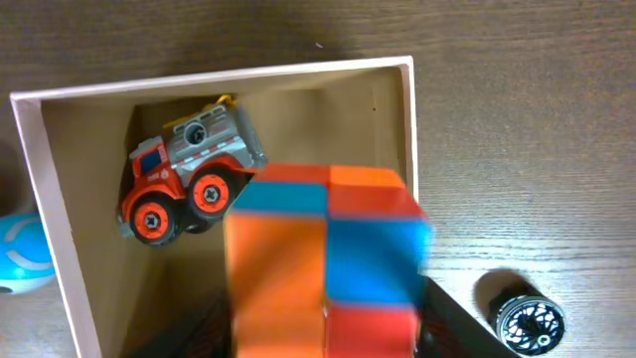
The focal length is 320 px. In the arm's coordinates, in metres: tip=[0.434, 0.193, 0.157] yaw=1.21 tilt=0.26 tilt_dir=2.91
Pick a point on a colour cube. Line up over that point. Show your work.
Colour cube: at (330, 230)
Spot straight below the gripper: (314, 296)
Offset right in the picture: about 0.004 m
Offset up in the picture: about 0.027 m
Picture right, in the arm's axes = (cos(yaw), sin(yaw)) = (cos(1.21), sin(1.21)) = (0.353, 0.936)
Picture up, in the arm's axes = (-sin(yaw), cos(yaw)) = (-0.936, 0.353)
Move = offset right * picture right + offset up * picture up = 0.004 * (0.353, 0.936) + 0.027 * (-0.936, 0.353) = (-0.024, 0.013) m
Target = tip + move = (0.434, 0.193) + (-0.024, 0.013) = (0.410, 0.206) m
Distance to move = sqrt((-0.024)^2 + 0.013^2) = 0.027 m
Lined up before the move (within 0.02 m)? 0.027 >= 0.02, so no
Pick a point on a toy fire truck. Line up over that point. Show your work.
Toy fire truck: at (193, 170)
Spot straight below the gripper: (314, 296)
Offset right in the picture: about -0.081 m
Offset up in the picture: about 0.021 m
Picture right, in the arm's axes = (cos(yaw), sin(yaw)) = (cos(1.21), sin(1.21)) = (0.353, 0.936)
Picture up, in the arm's axes = (-sin(yaw), cos(yaw)) = (-0.936, 0.353)
Move = offset right * picture right + offset up * picture up = -0.081 * (0.353, 0.936) + 0.021 * (-0.936, 0.353) = (-0.048, -0.068) m
Target = tip + move = (0.434, 0.193) + (-0.048, -0.068) = (0.386, 0.125) m
Distance to move = sqrt((-0.048)^2 + (-0.068)^2) = 0.083 m
Lined up before the move (within 0.02 m)? 0.083 >= 0.02, so no
